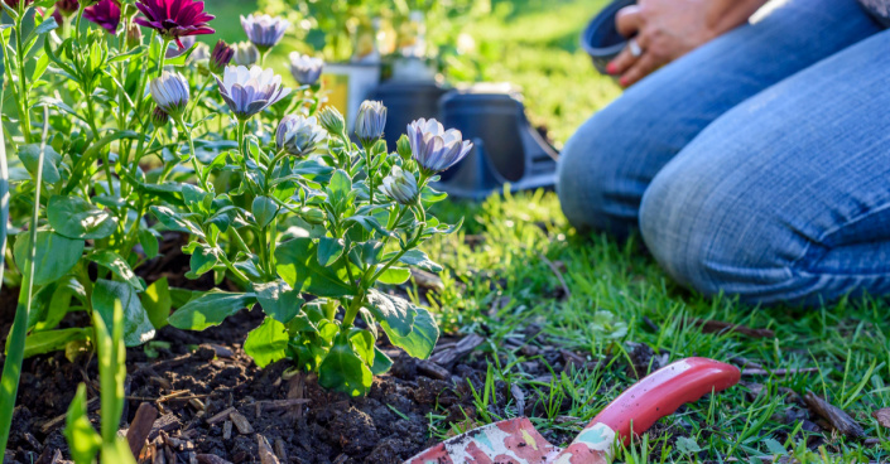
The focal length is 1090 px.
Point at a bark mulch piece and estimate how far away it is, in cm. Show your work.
Position in the image: (833, 416)
Edges: (804, 395), (864, 435)
Span in the image = √((864 - 804)² + (435 - 395)²) = 72 px
Actual span ≈ 4.8 cm
Distance = focal length · actual span / span in the image = 1090 · 4.8 / 72 = 72.7 cm
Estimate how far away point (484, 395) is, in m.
0.741
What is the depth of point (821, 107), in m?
0.911
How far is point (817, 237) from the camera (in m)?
0.877
